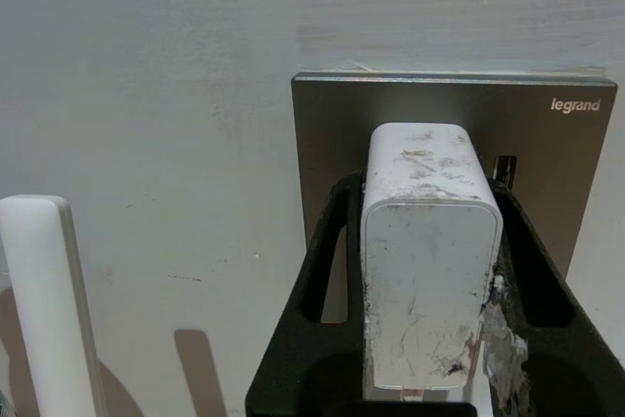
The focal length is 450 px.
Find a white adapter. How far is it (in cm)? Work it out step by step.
Location: (431, 252)
Endpoints: (361, 261), (496, 261)
Span in pixels = 496 - 361 = 135 px
True span ≈ 3.1 cm
Distance from the camera = focal length * true span / span in pixels = 450 * 3.1 / 135 = 10.3 cm
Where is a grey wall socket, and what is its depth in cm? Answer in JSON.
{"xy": [558, 147], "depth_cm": 12.3}
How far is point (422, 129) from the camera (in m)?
0.118
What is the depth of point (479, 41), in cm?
11.9
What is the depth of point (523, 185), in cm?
12.9
